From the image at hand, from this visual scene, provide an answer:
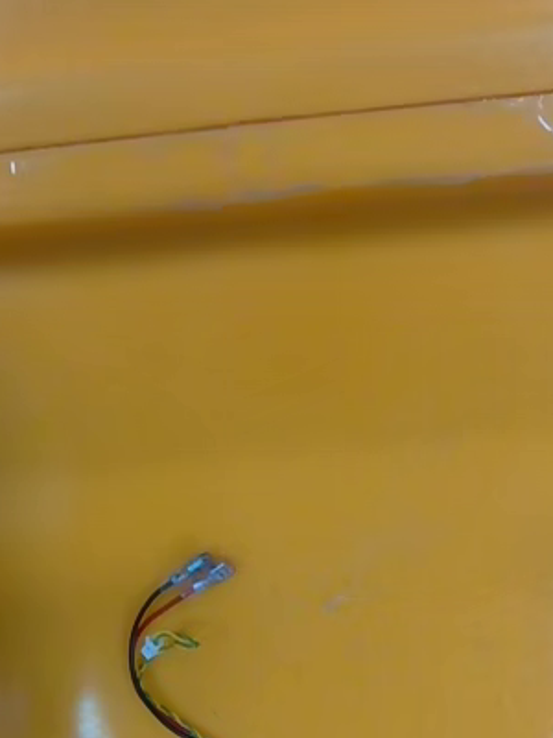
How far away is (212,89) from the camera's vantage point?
166 millimetres

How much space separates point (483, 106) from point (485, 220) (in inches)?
2.74

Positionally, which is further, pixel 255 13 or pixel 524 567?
pixel 524 567

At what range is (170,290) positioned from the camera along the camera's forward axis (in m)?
0.240

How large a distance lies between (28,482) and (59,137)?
0.435ft

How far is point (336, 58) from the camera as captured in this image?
16.3 cm

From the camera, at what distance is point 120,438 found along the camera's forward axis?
0.826 ft

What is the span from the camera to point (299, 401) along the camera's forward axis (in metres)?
0.245

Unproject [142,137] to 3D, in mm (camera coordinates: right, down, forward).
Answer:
(-30, -51, 169)

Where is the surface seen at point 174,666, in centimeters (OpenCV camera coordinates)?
(-3.9, 11.4, 26.9)

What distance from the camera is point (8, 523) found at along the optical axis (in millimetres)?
262

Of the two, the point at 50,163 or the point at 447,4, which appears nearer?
the point at 50,163

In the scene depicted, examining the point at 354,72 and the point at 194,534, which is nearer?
the point at 354,72

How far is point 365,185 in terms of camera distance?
0.168 metres

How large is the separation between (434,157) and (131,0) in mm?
113

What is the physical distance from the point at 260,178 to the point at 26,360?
12.0 cm

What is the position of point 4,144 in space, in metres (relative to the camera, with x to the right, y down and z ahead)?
(-0.061, -0.050, 0.172)

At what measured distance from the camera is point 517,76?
0.161m

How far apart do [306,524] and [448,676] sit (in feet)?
0.269

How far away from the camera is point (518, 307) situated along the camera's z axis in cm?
23.3

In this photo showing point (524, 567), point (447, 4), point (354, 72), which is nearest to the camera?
point (354, 72)

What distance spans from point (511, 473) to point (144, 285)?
0.452 ft

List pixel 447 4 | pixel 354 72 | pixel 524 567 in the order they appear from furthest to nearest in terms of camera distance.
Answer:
pixel 524 567 > pixel 447 4 > pixel 354 72
